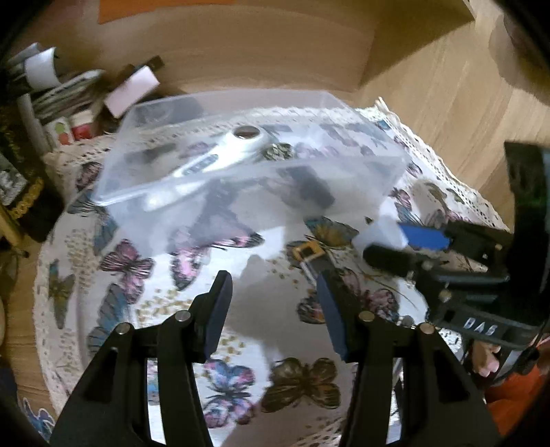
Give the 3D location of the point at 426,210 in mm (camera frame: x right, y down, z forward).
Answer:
(207, -15, 237)

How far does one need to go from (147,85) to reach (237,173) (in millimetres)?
210

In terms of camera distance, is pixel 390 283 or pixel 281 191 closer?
pixel 281 191

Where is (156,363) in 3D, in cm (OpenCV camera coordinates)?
(-8.0, 9.6, 10.3)

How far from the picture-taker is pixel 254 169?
121 millimetres

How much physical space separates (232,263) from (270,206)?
5.3 centimetres

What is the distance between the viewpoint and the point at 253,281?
155 millimetres

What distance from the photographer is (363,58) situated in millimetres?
341

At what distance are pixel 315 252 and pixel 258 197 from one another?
0.236 feet

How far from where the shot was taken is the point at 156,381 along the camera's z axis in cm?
9.4

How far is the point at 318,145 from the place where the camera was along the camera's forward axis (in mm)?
291

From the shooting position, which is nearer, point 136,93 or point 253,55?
point 136,93

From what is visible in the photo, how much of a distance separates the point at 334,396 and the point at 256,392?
0.179ft

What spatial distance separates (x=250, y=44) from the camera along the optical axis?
257 mm

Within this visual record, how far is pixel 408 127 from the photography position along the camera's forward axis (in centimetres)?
33.4

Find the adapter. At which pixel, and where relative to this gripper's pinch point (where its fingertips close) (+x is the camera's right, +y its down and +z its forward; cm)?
(380, 234), offset (7.5, -2.6, 0.8)

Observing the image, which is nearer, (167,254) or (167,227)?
(167,227)

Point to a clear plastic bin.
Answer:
(385,193)

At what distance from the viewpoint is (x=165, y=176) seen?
0.682ft
